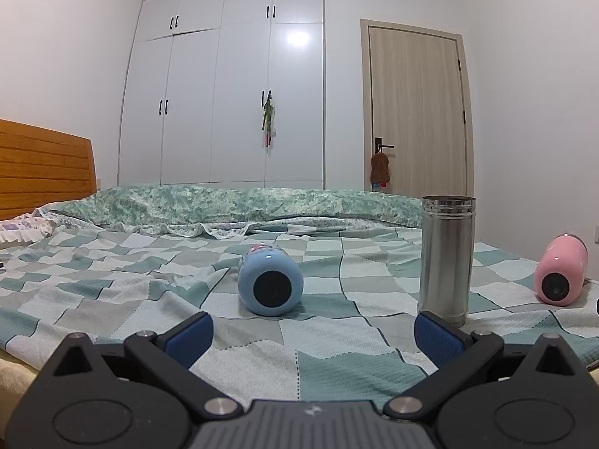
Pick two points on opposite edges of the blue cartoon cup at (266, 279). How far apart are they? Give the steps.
Actual size ~ 7.9 cm
Endpoints: (237, 279), (303, 279)
Size in pixels = 303 - 237 = 66 px
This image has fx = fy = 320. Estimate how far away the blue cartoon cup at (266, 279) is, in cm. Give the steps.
Distance from the camera = focal length * actual size / size in pixels = 320 * 7.9 / 66 = 38.3 cm
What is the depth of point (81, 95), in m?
1.622
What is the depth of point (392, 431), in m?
0.052
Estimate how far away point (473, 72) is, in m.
2.179
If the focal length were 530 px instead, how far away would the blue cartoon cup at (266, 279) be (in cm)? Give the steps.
Distance from the camera = focal length * actual size / size in pixels = 530 * 7.9 / 66 = 63.4 cm
